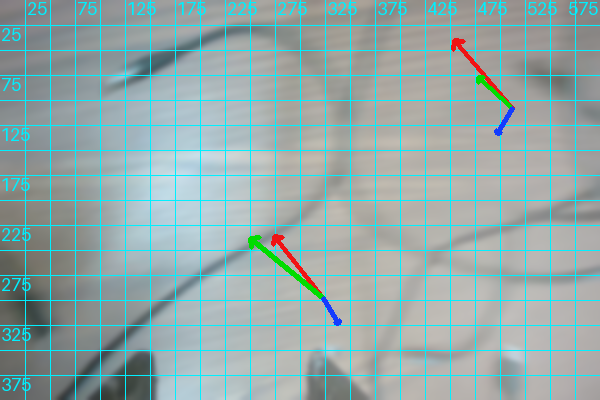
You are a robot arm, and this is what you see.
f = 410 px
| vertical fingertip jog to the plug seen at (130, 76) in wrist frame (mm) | 45 up |
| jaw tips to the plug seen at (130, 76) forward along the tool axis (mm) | 197 |
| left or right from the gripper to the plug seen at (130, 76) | left |
